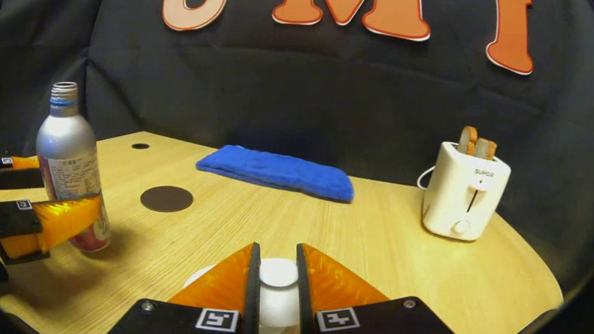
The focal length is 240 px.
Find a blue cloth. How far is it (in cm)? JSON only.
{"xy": [277, 171], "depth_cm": 53.8}
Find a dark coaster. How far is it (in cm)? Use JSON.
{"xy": [166, 198], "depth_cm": 39.0}
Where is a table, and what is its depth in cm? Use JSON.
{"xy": [393, 263], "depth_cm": 27.6}
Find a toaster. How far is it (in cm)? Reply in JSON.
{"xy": [463, 190], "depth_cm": 29.2}
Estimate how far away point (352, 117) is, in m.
0.54
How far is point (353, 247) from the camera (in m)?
0.32
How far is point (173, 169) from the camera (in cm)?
52.4
